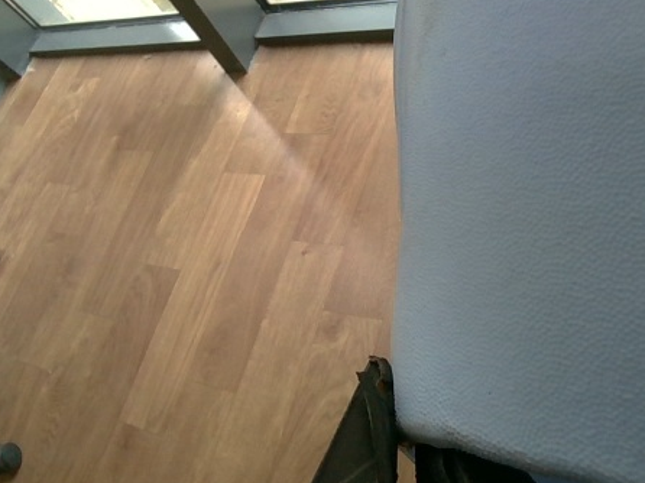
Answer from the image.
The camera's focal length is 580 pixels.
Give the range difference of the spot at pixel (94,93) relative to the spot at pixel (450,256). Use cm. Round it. 140cm.
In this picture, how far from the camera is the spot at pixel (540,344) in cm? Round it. 6cm.
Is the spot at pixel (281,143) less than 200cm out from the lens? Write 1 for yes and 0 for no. 1
